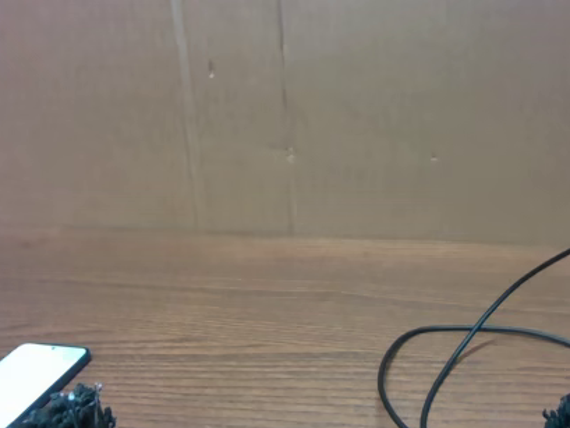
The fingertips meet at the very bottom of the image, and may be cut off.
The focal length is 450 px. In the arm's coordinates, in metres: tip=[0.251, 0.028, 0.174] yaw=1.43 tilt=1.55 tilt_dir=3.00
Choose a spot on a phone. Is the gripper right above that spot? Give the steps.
Phone: at (14, 388)
Going straight down, the gripper lands: below the image
Offset right in the image ≈ -0.268 m
Offset up in the image ≈ 0.206 m
Image right, in the arm's axes = (cos(yaw), sin(yaw)) = (cos(1.43), sin(1.43)) = (0.140, 0.990)
Image up, in the arm's axes = (-sin(yaw), cos(yaw)) = (-0.990, 0.140)
Move = offset right × image right + offset up × image up = -0.268 × (0.140, 0.990) + 0.206 × (-0.990, 0.140) = (-0.241, -0.236) m
New position = tip + move = (0.251, 0.028) + (-0.241, -0.236) = (0.010, -0.208) m
Length of the move = √((-0.241)² + (-0.236)²) = 0.337 m
Lined up (within 0.02 m)? 0.337 ≥ 0.02, so no
